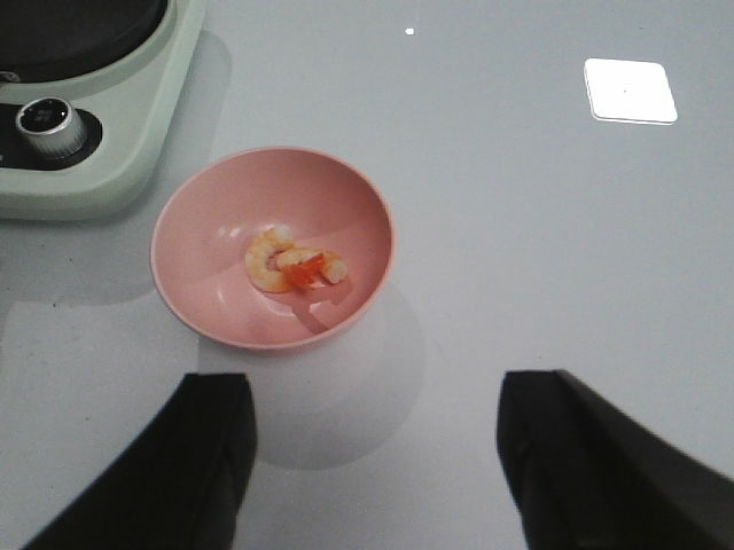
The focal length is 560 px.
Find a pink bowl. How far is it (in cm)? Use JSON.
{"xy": [256, 189], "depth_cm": 35.6}
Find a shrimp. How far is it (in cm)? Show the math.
Location: (276, 240)
Edges: (267, 291), (270, 228)
Size in pixels = sqrt((270 - 267)**2 + (291 - 228)**2) = 63 px
True size ~ 4.1 cm
Distance from the camera = focal length * true size / size in pixels = 560 * 4.1 / 63 = 36.4 cm
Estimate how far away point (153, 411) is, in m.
0.32
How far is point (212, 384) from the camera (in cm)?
10.4
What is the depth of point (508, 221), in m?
0.40
